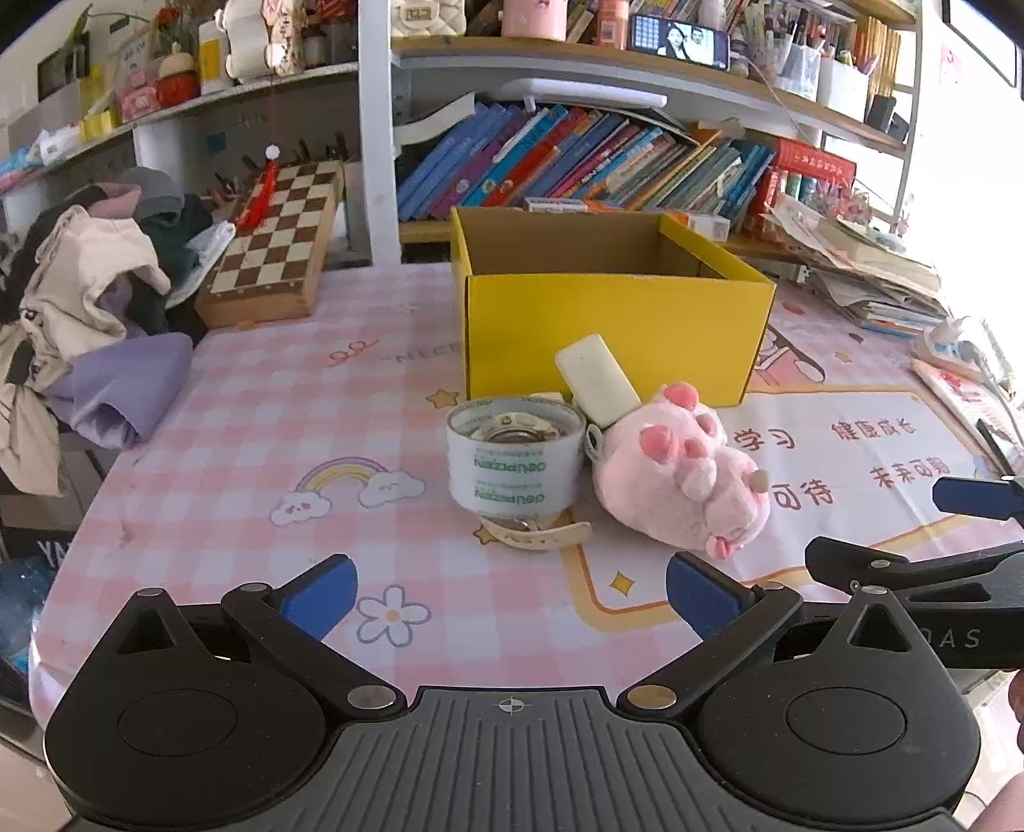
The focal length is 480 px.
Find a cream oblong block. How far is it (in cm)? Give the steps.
Position in the image: (599, 378)
Edges: (573, 395), (619, 366)
Apparent size = √((619 − 573)² + (395 − 366)²) = 54 px
True size ≈ 3.3 cm
Depth = focal length × true size / apparent size = 480 × 3.3 / 54 = 29.3 cm
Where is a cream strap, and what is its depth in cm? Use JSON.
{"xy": [538, 535], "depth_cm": 25.4}
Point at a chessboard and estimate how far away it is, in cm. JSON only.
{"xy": [276, 244], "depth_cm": 49.3}
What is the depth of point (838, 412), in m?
0.40
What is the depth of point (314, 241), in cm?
49.9
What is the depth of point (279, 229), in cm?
50.4
